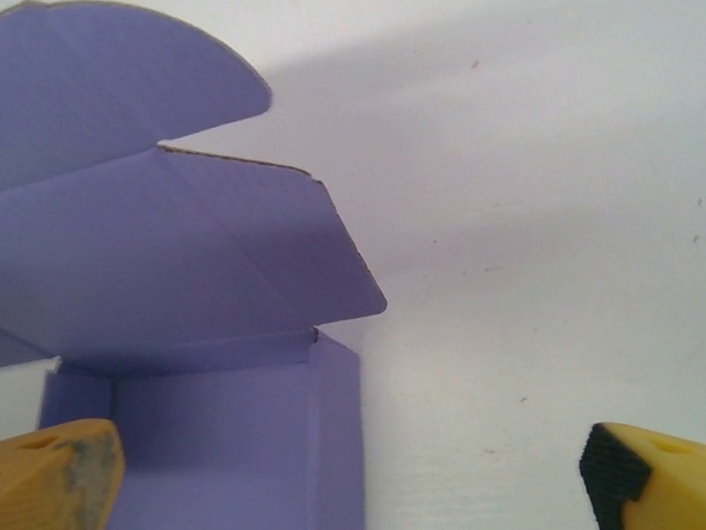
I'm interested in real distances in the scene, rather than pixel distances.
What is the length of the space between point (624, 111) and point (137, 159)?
0.725 ft

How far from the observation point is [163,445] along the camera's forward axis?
24.8 cm

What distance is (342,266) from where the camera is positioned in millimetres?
152

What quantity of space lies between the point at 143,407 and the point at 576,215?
0.809 feet

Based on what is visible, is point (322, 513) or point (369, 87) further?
point (369, 87)

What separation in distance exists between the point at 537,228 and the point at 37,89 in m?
0.199

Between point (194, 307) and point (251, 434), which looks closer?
point (194, 307)

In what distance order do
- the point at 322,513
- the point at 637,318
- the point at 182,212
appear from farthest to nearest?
the point at 637,318, the point at 322,513, the point at 182,212

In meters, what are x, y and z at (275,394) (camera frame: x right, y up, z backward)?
(-0.039, -0.066, -0.237)

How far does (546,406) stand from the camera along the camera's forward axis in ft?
0.646

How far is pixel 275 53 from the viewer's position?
1.036 ft

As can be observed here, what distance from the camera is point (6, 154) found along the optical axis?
11.5cm

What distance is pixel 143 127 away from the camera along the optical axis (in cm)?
10.9

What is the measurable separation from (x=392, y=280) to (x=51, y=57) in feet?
0.564

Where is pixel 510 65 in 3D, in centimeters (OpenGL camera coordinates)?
(8.5, 10.8, -25.6)

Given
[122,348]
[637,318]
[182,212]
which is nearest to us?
[182,212]

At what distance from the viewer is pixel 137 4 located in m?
0.386

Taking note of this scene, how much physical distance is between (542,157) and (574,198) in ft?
0.088

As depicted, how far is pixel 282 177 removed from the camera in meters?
0.120

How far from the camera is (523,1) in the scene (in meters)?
0.266

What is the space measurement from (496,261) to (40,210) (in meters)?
0.182

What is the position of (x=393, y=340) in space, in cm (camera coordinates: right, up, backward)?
(1.9, -3.6, -22.7)

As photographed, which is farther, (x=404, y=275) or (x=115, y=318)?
(x=404, y=275)
